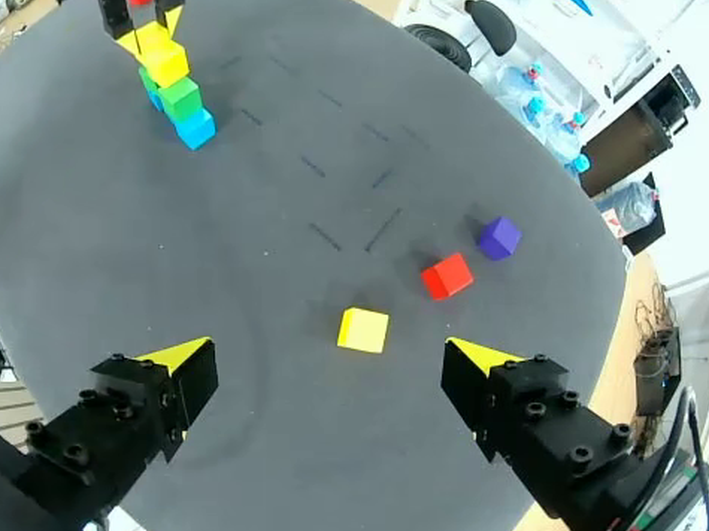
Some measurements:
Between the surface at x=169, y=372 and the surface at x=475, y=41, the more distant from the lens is the surface at x=475, y=41.
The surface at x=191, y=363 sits 3.3 inches from the camera.
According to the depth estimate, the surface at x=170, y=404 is 2.7 inches from the camera.
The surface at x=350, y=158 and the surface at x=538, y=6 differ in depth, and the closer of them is the surface at x=350, y=158.
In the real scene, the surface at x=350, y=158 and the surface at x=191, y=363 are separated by 10.3 inches, point to point.
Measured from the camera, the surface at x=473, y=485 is 10.1 inches away.
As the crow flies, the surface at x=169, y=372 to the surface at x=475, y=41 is 55.5 inches.
